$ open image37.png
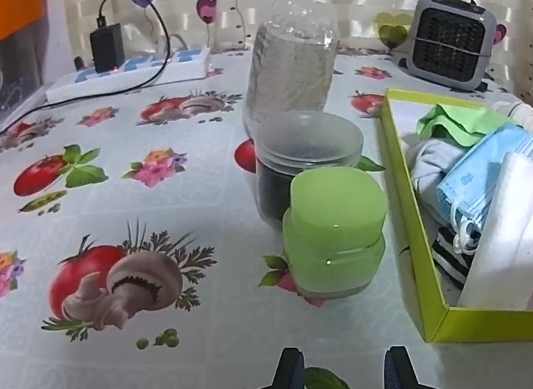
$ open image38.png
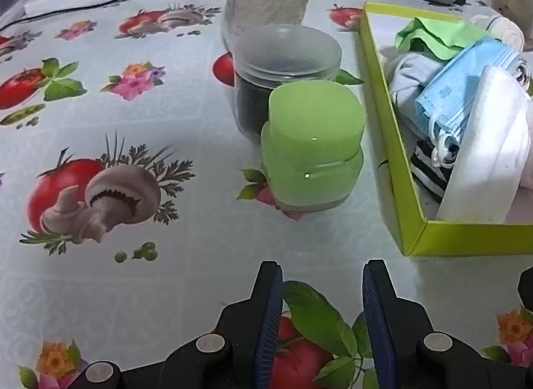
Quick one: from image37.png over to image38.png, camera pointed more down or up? down
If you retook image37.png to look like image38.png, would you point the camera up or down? down
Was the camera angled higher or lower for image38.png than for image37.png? lower
